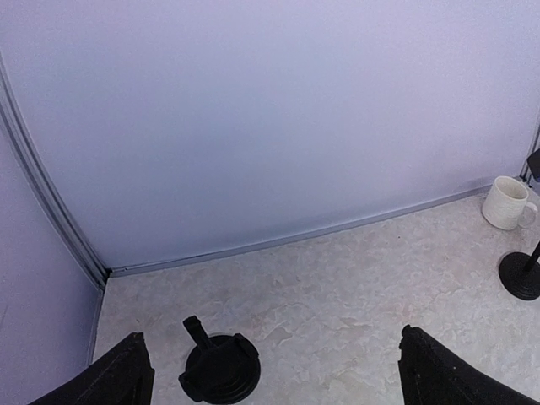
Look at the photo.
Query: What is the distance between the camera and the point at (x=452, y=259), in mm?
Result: 496 millimeters
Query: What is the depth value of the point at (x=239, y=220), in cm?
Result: 58.4 centimeters
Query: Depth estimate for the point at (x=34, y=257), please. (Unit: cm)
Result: 38.8 centimeters
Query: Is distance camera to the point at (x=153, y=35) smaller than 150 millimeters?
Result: no
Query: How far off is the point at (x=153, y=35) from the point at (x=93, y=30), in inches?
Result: 3.7 inches
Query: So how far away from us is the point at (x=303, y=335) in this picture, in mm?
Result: 429 millimeters
